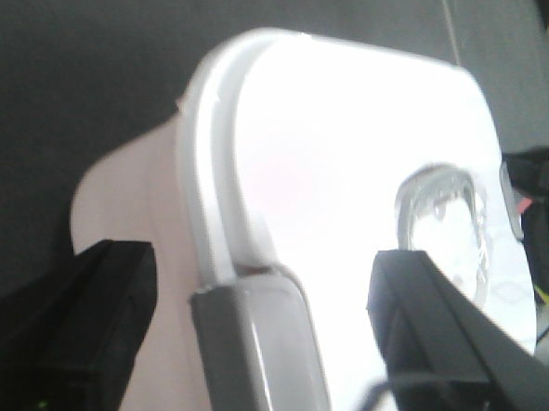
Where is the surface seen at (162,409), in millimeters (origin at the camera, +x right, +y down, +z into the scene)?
(-46, 83, 190)

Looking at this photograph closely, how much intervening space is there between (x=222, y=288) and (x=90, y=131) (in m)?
0.18

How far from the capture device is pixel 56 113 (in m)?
0.26

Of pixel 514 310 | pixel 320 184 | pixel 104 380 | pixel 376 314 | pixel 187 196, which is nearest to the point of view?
pixel 104 380

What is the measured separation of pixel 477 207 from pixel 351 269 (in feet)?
0.48

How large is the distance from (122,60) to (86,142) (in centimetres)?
6.5

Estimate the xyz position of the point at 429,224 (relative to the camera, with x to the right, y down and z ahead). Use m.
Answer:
(0.079, 0.009, 0.239)

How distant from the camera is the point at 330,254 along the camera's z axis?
17.4cm

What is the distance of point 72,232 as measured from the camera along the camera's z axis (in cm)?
25.4

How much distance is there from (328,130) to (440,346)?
122 millimetres

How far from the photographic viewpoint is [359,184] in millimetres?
197

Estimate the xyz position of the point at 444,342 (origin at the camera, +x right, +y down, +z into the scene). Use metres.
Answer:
(0.028, 0.023, 0.080)

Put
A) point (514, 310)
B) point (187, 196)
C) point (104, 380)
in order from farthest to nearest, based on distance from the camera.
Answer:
point (514, 310) → point (187, 196) → point (104, 380)

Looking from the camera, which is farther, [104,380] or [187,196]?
[187,196]

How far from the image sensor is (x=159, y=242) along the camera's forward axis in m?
0.19

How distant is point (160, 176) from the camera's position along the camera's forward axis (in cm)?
18.7

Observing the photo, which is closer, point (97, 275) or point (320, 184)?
point (97, 275)

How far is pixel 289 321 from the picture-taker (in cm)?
14.7

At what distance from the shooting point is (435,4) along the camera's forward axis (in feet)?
2.62

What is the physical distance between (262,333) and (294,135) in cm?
7.3

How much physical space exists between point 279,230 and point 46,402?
90 mm

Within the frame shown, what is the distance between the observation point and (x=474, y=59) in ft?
3.03

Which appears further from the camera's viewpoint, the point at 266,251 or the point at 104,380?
the point at 266,251
